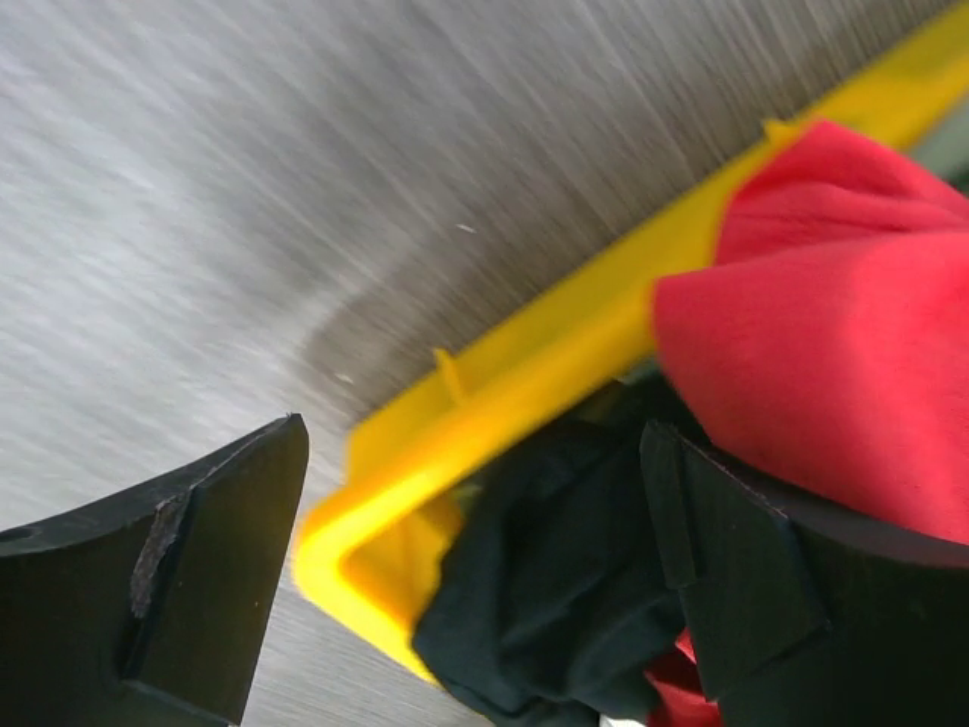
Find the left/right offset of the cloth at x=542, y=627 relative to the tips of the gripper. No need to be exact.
right 18 mm
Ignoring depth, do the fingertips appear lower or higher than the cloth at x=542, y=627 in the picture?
higher
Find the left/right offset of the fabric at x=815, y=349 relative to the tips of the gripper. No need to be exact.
right 58 mm
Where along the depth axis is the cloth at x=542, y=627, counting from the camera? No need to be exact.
156 mm
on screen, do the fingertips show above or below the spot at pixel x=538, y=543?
above
